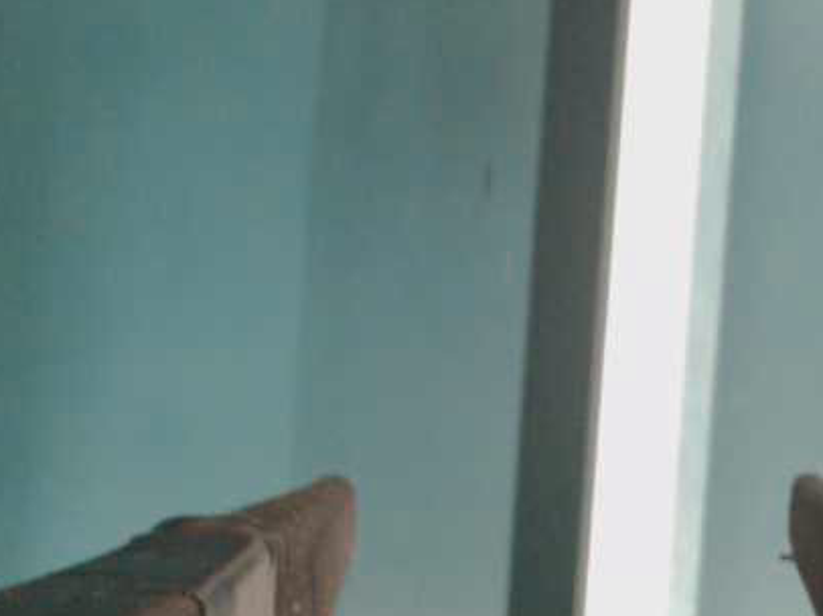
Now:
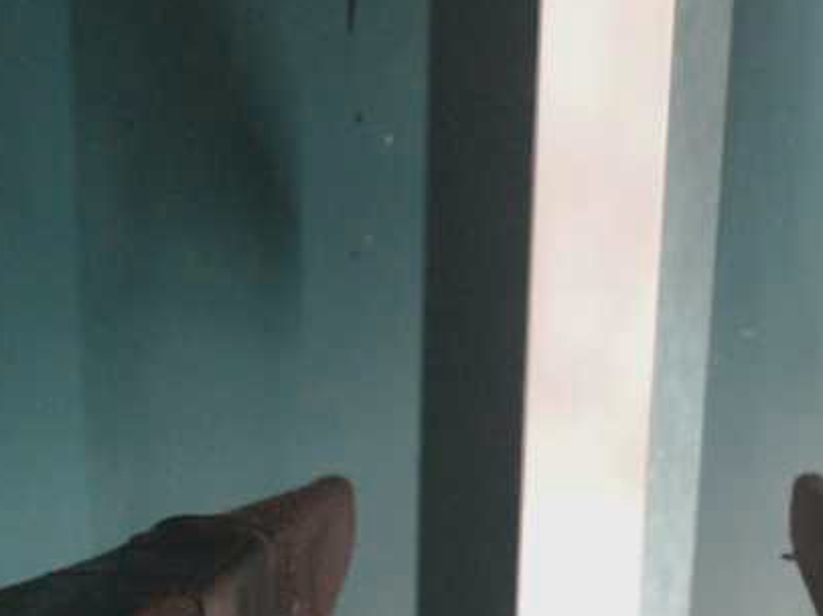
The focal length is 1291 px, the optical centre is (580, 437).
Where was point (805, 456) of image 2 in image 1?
[779, 464]
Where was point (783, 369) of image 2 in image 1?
[764, 405]
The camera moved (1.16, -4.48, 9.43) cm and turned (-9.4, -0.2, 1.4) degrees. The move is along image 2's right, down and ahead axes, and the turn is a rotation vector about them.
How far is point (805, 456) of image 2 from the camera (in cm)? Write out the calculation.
Same point in image 1: (779, 464)
Lens distortion: small
With the camera's turn undone = (779, 464) rotated by (9.4, 0.2, -1.4) degrees = (784, 246)
Disparity in y = 246 - 456 = -210 px
Pixels from centre = 246 - 437 = -191 px
Depth = (focal length * move down - pixels from centre * move ahead) / disparity = (1291 * (-4.48) - (-191) * 9.43) / (-210) = (-5783.68 - (-1801.13)) / (-210) = -3982.55 / (-210) = 19.0 cm
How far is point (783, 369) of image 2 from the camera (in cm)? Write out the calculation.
Same point in image 1: (764, 405)
Lens distortion: small
With the camera's turn undone = (764, 405) rotated by (9.4, 0.2, -1.4) degrees = (769, 186)
Disparity in y = 186 - 369 = -183 px
Pixels from centre = 186 - 437 = -251 px
Depth = (focal length * move down - pixels from centre * move ahead) / disparity = (1291 * (-4.48) - (-251) * 9.43) / (-183) = (-5783.68 - (-2366.93)) / (-183) = -3416.75 / (-183) = 18.7 cm
